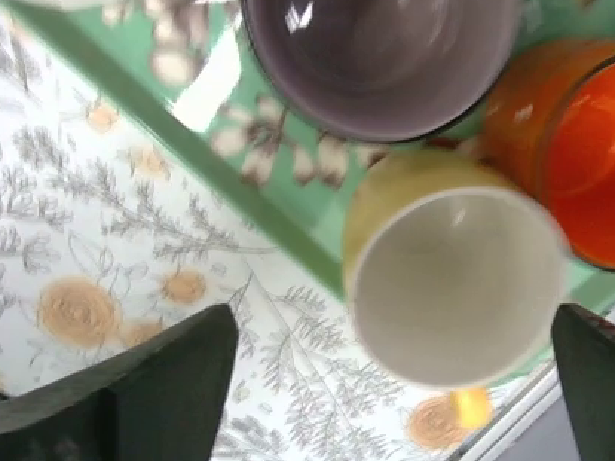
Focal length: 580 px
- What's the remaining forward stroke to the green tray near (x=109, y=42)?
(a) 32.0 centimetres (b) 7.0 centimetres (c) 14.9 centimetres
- c
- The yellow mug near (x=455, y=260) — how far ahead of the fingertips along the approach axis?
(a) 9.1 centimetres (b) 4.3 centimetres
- a
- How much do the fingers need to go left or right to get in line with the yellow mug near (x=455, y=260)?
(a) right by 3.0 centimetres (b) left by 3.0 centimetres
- a
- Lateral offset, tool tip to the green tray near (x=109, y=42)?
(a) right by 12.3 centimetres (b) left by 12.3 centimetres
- b
